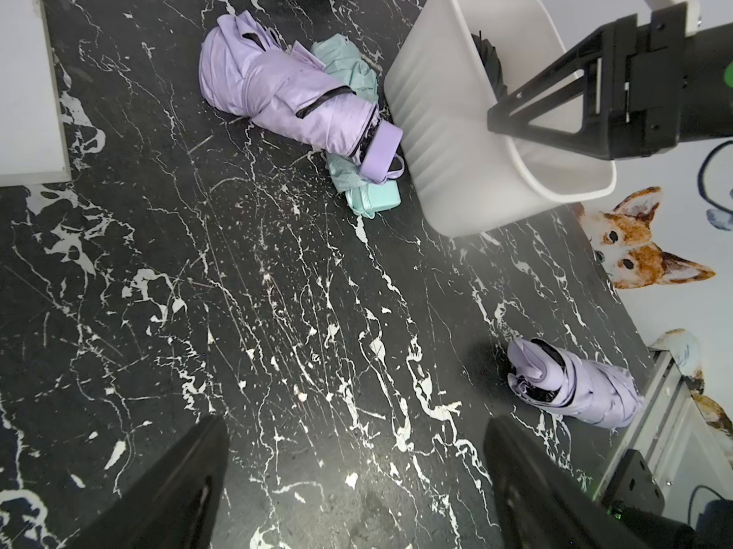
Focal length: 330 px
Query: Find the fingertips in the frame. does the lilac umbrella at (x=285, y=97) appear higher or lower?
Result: higher
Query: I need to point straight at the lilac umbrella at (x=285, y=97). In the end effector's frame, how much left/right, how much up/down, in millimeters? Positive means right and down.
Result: -57, -69
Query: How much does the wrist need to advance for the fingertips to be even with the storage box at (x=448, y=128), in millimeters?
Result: 258
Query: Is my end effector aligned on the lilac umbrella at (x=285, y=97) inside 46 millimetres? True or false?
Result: false
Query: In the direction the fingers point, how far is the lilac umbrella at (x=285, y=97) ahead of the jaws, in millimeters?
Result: 220
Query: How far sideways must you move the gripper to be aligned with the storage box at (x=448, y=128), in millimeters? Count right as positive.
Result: 84
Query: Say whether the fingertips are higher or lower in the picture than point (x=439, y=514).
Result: higher
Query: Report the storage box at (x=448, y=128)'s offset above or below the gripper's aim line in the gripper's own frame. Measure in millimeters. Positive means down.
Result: -42
